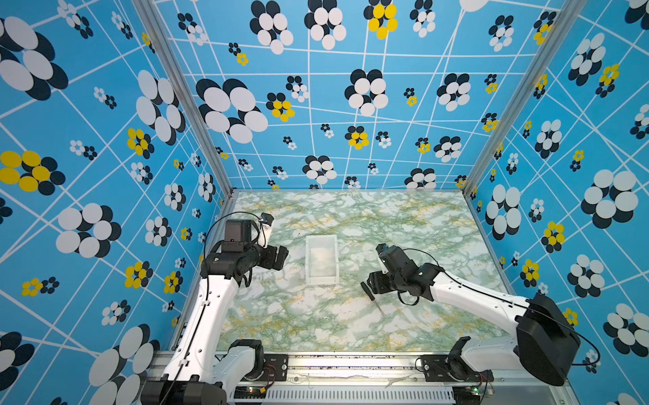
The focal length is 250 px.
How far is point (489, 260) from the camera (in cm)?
98.1
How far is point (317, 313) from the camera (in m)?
0.861
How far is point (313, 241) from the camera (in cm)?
95.7
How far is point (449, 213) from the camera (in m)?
1.133
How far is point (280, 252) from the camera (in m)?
0.704
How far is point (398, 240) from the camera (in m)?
1.045
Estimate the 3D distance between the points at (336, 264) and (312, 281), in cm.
10.4
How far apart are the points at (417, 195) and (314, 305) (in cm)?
71.3
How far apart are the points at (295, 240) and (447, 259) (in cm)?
61.9
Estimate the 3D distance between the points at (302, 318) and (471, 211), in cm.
92.5
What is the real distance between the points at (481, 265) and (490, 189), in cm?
33.9
